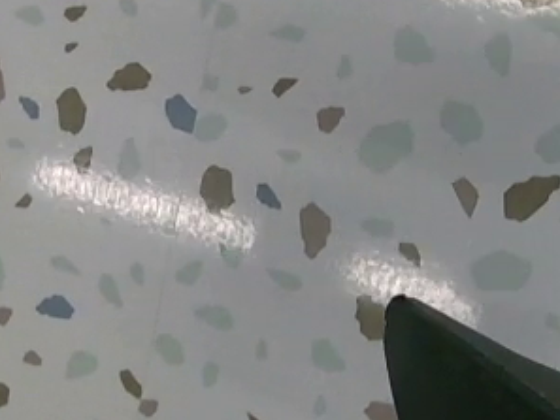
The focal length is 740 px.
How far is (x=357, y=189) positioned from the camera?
0.275 meters

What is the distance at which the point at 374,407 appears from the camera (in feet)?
0.950

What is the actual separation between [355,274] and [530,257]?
6.0 cm

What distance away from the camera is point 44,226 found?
31.6cm

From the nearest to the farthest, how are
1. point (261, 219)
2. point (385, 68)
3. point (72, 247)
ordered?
point (385, 68), point (261, 219), point (72, 247)

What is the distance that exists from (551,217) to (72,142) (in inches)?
7.24

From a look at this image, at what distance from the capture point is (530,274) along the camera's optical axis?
0.265 meters

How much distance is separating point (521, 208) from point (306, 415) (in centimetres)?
11.4

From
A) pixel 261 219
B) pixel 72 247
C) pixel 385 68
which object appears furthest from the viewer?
pixel 72 247

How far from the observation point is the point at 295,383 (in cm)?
29.7

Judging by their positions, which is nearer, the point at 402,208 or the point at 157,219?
the point at 402,208

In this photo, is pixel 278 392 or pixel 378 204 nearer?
pixel 378 204

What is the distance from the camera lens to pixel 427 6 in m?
0.257

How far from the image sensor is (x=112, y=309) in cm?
31.4

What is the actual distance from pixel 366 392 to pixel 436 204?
0.078m

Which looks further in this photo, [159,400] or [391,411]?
[159,400]

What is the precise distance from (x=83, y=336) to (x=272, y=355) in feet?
0.284

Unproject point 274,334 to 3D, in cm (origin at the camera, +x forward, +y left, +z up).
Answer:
(29.5, 0.3, -4.9)

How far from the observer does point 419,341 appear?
134 mm

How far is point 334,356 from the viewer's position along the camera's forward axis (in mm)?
290

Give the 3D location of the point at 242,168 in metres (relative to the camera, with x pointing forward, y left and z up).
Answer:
(0.286, 0.015, 0.016)

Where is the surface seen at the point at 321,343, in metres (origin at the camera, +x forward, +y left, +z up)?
(0.290, -0.015, -0.052)

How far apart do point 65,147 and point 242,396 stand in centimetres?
12.7
